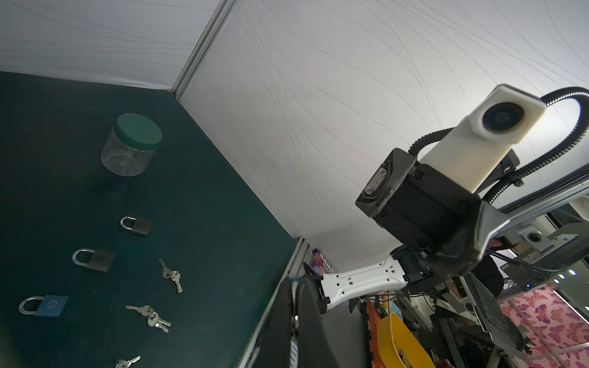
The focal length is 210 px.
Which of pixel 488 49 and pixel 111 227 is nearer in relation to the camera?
pixel 111 227

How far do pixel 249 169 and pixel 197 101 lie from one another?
323 millimetres

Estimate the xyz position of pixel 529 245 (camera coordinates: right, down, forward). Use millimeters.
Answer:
(647, 177, 560)

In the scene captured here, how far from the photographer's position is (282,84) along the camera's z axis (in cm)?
70.0

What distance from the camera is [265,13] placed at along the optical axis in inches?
26.19

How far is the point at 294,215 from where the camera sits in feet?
2.647

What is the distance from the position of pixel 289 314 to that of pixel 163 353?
0.403 meters

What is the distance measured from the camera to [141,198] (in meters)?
0.462

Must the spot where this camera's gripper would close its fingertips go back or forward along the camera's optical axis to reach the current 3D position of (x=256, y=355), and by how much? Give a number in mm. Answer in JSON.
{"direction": "back", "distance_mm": 34}

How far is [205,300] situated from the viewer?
0.430 metres

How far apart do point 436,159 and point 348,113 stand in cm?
49.4

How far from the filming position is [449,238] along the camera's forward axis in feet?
0.592

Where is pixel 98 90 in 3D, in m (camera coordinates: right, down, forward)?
(-0.512, -0.212, 0.548)

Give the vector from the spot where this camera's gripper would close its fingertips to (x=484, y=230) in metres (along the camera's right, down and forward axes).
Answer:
(0.141, -0.014, 0.054)

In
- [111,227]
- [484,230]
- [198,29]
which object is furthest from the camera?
[198,29]

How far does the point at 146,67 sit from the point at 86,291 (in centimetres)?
61.4

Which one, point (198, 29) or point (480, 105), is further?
point (198, 29)

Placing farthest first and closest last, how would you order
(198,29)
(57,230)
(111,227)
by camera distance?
(198,29)
(111,227)
(57,230)

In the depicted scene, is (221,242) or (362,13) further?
(362,13)

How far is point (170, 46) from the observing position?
662 millimetres

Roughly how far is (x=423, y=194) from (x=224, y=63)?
2.538ft

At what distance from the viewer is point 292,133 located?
729 mm

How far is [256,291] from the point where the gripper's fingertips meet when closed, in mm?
497

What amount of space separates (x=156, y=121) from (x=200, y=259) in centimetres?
42.1

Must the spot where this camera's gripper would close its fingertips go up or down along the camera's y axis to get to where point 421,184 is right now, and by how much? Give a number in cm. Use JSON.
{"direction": "up", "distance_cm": 4.4}

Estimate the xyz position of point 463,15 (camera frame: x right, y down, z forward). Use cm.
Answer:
(43.5, -37.8, 51.8)

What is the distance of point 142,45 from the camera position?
0.596 meters
